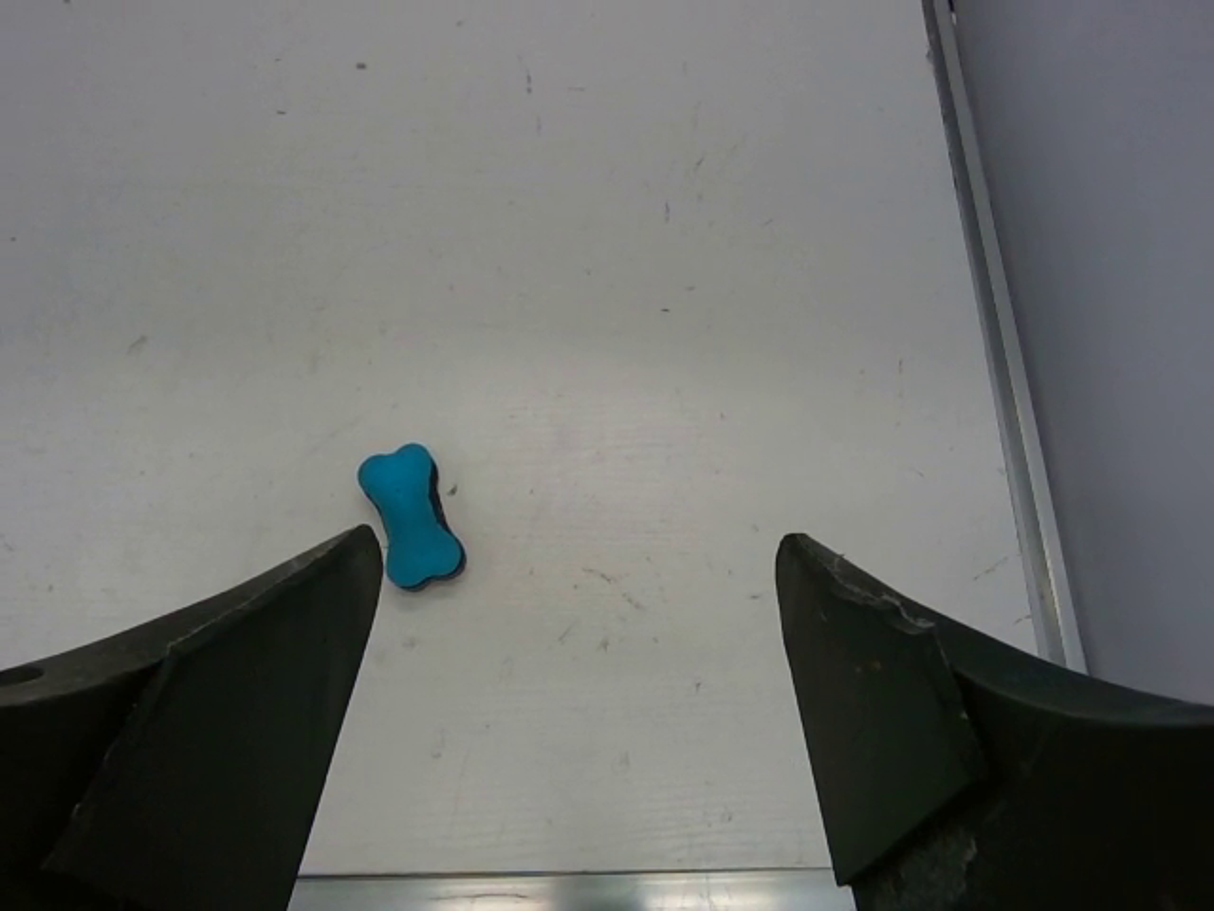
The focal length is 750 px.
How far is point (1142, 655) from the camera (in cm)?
38.0
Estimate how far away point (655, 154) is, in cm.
47.7
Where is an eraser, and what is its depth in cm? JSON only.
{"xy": [414, 517], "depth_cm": 38.0}
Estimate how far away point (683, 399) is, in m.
0.426
